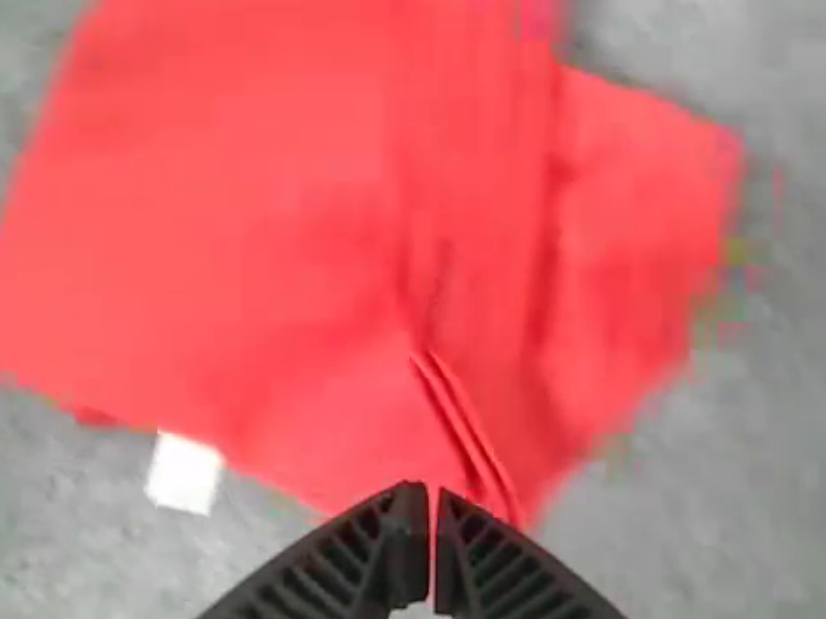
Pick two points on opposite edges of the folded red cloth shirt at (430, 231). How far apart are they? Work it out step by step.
Real span ≈ 18.6 cm
Edges: (51, 86), (688, 330)
Span in pixels = sqrt((688 - 51)^2 + (330 - 86)^2) = 682 px
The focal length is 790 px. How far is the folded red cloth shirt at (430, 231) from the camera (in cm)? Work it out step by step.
Depth = focal length * real span / span in pixels = 790 * 18.6 / 682 = 21.5 cm
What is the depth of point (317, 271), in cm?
21.3
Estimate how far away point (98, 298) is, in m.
0.212
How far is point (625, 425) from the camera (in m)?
0.236
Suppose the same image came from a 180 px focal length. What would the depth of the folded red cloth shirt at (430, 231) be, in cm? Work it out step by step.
Depth = focal length * real span / span in pixels = 180 * 18.6 / 682 = 4.9 cm
